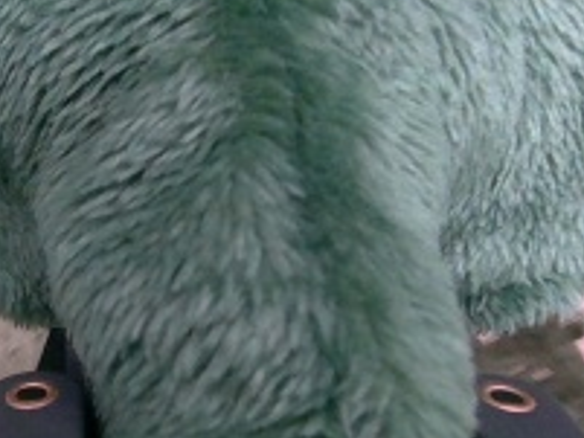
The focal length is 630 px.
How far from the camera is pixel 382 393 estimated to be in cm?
6.3

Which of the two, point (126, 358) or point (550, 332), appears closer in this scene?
point (126, 358)

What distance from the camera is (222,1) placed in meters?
0.07

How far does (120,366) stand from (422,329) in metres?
0.03

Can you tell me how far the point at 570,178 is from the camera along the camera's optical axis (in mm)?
97

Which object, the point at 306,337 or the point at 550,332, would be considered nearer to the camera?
the point at 306,337

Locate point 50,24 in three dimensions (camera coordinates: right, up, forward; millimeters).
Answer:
(-27, 22, 69)

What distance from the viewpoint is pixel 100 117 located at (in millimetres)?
69

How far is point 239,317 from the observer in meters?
0.06

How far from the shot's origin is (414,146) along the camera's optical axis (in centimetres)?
7.7

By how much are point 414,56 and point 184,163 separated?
3.1cm

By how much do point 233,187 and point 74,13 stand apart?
27 millimetres

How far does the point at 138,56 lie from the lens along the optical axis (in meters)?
0.07

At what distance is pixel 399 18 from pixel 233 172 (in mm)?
29

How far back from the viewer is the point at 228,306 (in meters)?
0.06

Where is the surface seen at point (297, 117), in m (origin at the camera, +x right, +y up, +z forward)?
(0.000, 0.011, 0.070)

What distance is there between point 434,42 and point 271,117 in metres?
0.03

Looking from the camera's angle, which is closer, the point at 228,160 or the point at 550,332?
the point at 228,160

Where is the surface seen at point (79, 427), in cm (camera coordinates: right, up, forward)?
(-2.4, -2.4, 6.9)

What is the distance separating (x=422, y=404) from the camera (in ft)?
0.21
